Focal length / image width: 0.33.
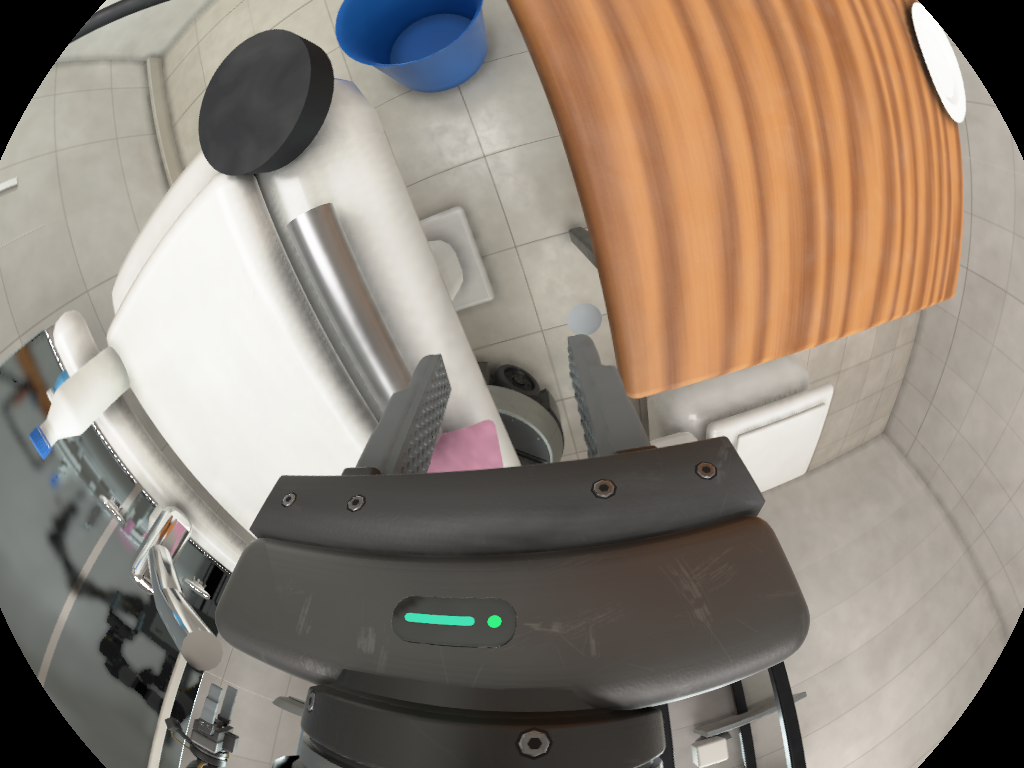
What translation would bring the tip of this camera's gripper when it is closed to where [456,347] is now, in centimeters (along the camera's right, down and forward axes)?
(-4.6, -2.3, 13.7)

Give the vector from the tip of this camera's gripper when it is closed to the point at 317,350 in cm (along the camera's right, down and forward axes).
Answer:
(-13.1, -1.4, 5.1)

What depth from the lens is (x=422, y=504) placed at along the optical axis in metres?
0.061

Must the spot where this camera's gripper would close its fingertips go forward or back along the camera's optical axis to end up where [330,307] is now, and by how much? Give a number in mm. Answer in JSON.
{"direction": "forward", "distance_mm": 26}

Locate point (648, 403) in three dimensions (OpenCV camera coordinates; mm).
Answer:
(481, 69, 1120)

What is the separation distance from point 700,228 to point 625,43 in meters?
0.158

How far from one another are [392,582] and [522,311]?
3.567 ft

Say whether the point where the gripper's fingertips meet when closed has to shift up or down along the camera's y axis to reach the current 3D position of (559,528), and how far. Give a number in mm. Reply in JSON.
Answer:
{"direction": "down", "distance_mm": 33}

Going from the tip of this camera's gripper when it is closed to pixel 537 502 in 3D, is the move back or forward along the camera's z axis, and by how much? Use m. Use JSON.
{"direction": "back", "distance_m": 0.094}

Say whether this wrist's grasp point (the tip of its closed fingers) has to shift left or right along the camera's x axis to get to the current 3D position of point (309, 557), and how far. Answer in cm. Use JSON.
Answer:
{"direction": "left", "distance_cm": 3.7}

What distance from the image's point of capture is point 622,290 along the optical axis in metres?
0.252

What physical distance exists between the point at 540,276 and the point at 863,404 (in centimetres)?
216.4

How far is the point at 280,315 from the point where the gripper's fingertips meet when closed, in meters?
0.155

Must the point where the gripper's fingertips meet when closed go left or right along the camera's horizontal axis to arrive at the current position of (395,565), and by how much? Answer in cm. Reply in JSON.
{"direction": "left", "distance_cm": 1.7}

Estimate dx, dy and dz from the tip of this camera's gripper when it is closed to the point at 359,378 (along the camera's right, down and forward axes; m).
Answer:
(-0.116, 0.005, 0.091)

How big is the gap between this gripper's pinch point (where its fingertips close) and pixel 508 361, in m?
1.051

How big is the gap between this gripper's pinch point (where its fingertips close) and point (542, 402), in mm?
1012

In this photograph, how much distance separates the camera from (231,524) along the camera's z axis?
0.859 metres

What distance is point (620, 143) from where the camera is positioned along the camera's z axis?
0.189 metres

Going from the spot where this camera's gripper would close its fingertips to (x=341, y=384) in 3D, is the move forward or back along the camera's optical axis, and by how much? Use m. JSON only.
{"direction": "forward", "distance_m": 0.070}
